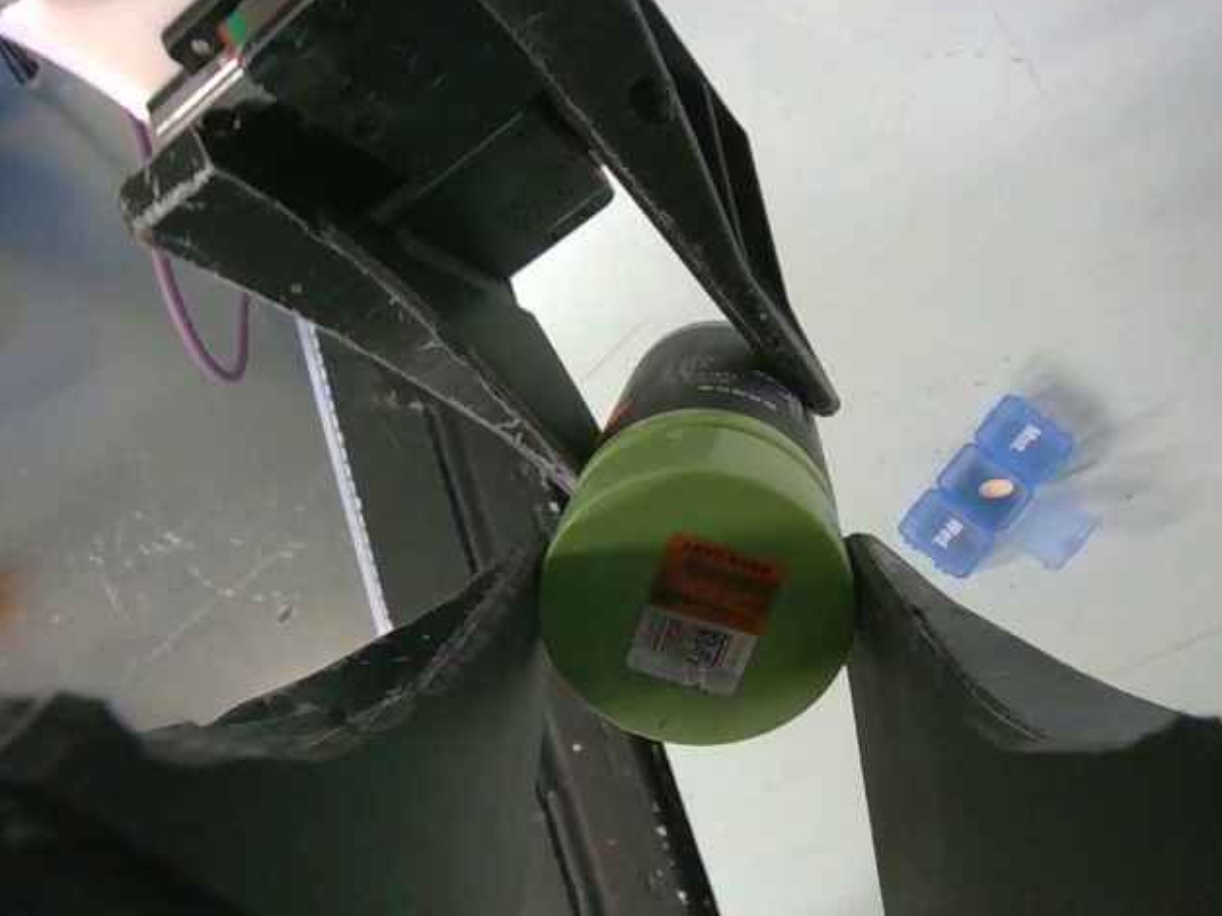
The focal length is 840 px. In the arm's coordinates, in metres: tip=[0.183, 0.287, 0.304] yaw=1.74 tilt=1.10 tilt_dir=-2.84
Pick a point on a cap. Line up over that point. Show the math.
Cap: at (690, 626)
Spot straight below the gripper: (701, 548)
Error right in the picture ≈ 0.003 m
Error up in the picture ≈ -0.014 m
Picture right, in the arm's axes = (cos(yaw), sin(yaw)) = (cos(1.74), sin(1.74)) = (-0.168, 0.986)
Picture up, in the arm's axes = (-sin(yaw), cos(yaw)) = (-0.986, -0.168)
Move = error right × picture right + error up × picture up = 0.003 × (-0.168, 0.986) + (-0.014) × (-0.986, -0.168) = (0.013, 0.005) m
Goal = tip + move = (0.183, 0.287) + (0.013, 0.005) = (0.196, 0.292) m
Distance to move = √(0.013² + 0.005²) = 0.014 m
Lined up before moving (within 0.02 m)? 0.014 < 0.02, so yes
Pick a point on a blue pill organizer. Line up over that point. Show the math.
Blue pill organizer: at (942, 525)
Spot straight below the gripper: (701, 548)
Error right in the picture ≈ 0.046 m
Error up in the picture ≈ 0.032 m
Picture right, in the arm's axes = (cos(yaw), sin(yaw)) = (cos(1.74), sin(1.74)) = (-0.168, 0.986)
Picture up, in the arm's axes = (-sin(yaw), cos(yaw)) = (-0.986, -0.168)
Move = error right × picture right + error up × picture up = 0.046 × (-0.168, 0.986) + 0.032 × (-0.986, -0.168) = (-0.039, 0.040) m
Goal = tip + move = (0.183, 0.287) + (-0.039, 0.040) = (0.144, 0.327) m
Distance to move = √((-0.039)² + 0.040²) = 0.056 m
Lined up before moving (within 0.02 m)? 0.056 ≥ 0.02, so no
